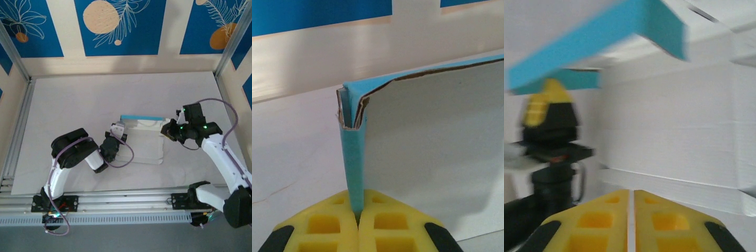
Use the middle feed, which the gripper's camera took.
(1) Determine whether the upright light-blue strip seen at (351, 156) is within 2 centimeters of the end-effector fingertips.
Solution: No.
